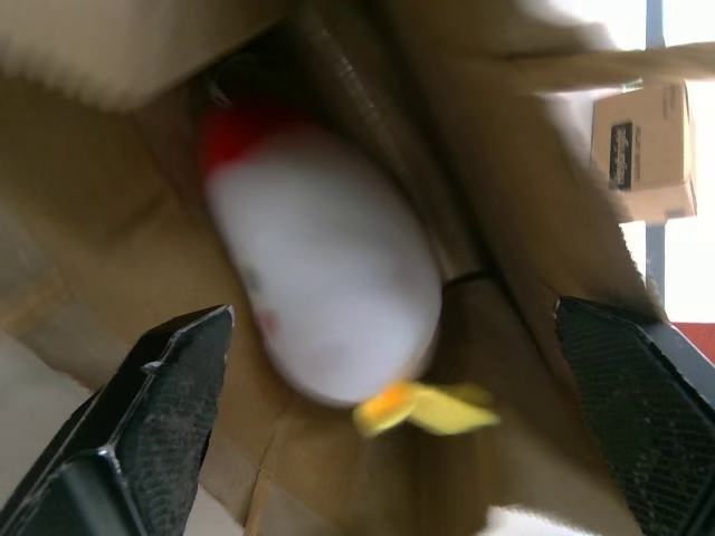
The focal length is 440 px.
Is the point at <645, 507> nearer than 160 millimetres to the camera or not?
yes
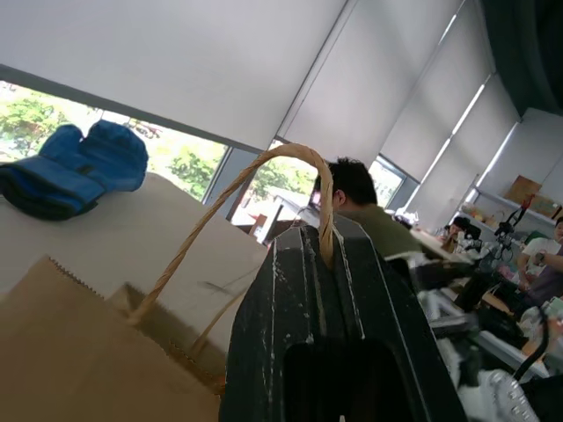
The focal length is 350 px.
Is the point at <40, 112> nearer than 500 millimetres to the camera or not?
no
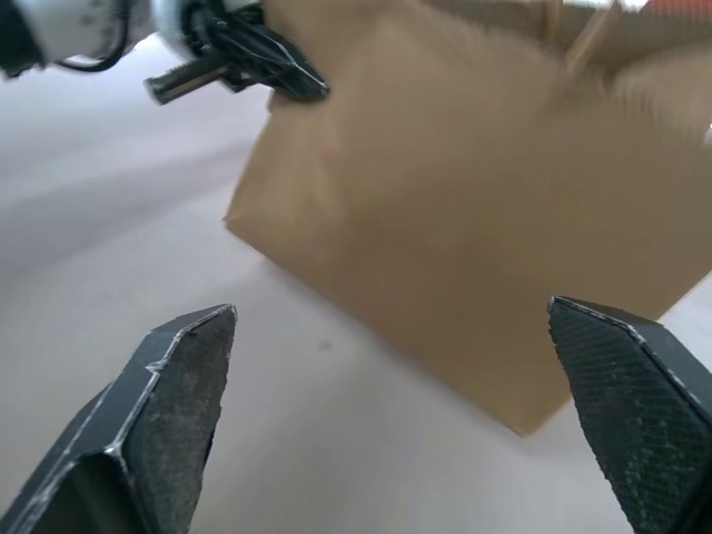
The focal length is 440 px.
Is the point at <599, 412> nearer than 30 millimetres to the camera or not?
no
